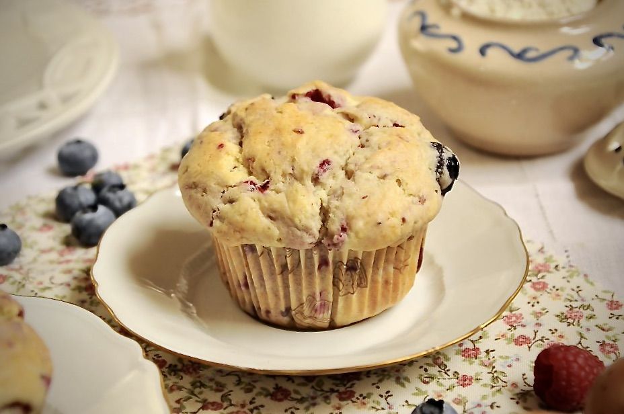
Compared to 0.2 m, is the blueberry muffin at pixel column 316, row 202 wider? Answer: Nope.
distance from camera to the paper muffin liner at pixel column 317, row 281? Roughly is fine. Answer: 0.32 m.
